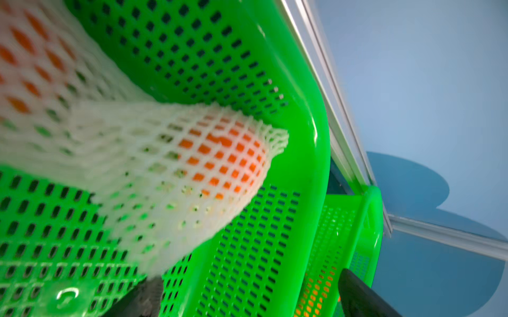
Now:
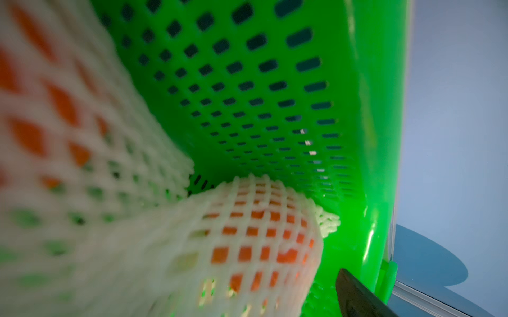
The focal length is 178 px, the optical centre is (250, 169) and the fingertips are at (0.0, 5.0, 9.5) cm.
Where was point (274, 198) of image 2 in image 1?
[213, 110]
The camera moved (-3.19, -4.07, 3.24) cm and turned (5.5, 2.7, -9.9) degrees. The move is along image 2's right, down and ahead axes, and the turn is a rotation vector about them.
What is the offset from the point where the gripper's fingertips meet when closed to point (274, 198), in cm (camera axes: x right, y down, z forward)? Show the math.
Match in image 1: (213, 110)
Lens distortion: small, but non-square pixels can throw off triangulation
Depth ≈ 8.1 cm
Right of the camera = (x - centre x) · depth / focal length = (274 - 250) · 8.1 / 178 = 1.1 cm
Down from the camera = (y - centre y) · depth / focal length = (198 - 169) · 8.1 / 178 = 1.3 cm
Offset = (right, down, depth) - fingertips = (1.1, 1.3, 8.1) - (0.0, 5.0, 9.5) = (1.1, -3.7, -1.4) cm
Is that point where the fingertips would close? no
